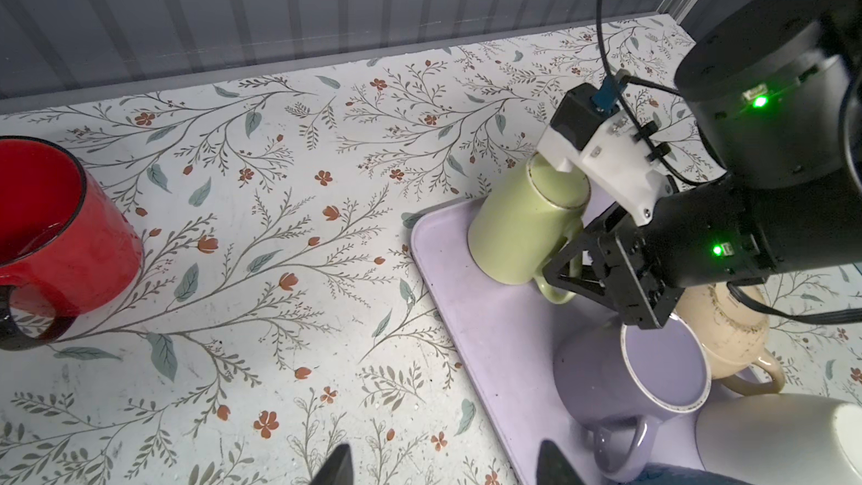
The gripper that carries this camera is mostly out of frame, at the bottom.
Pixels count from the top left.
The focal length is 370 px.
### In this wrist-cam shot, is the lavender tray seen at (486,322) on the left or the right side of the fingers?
right

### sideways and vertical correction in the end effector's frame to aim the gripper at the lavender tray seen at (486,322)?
4.2cm to the right and 11.9cm down.

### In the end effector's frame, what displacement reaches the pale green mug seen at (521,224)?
6.6cm to the right, 2.9cm down and 21.5cm forward.

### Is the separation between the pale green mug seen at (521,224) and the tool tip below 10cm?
No.

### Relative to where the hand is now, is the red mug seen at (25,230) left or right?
left

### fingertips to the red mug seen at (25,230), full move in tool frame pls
30.8cm to the left, 2.2cm down and 19.4cm forward.

